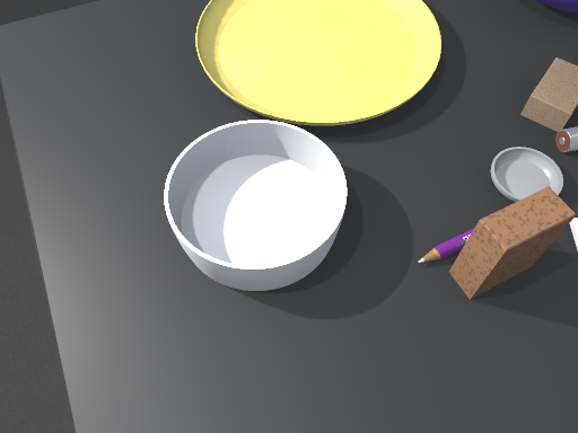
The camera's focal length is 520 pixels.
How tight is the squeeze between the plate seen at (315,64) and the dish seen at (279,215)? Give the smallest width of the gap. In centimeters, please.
~2.4 centimetres
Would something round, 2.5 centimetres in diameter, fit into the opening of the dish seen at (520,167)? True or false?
true
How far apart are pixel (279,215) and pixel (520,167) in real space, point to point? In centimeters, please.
~19.5 centimetres
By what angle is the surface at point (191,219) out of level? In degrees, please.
~0 degrees
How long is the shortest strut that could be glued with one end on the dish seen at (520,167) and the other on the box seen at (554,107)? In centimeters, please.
~4.0 centimetres
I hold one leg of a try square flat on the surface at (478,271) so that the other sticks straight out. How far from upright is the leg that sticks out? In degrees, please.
~90 degrees
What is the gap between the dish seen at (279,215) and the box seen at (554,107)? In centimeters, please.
~18.2 centimetres
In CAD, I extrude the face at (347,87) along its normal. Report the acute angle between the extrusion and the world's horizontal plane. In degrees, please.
~90 degrees
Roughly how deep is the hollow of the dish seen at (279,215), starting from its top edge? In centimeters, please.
~3.4 centimetres
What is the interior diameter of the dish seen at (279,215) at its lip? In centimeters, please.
~11.7 centimetres
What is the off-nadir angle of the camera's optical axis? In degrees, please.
~32 degrees
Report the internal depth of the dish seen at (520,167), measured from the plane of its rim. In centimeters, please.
~0.9 centimetres
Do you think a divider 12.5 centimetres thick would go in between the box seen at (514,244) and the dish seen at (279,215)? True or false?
false
